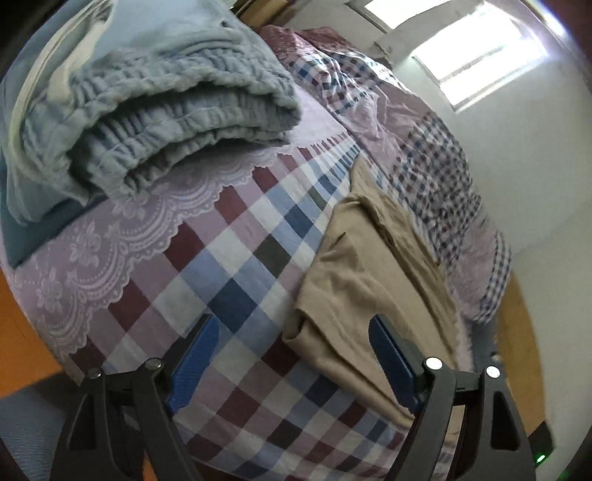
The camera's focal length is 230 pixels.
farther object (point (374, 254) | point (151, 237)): point (374, 254)
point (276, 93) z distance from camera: 4.8in
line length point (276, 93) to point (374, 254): 8.0in
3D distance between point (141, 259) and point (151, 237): 0.6in
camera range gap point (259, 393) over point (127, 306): 1.2in
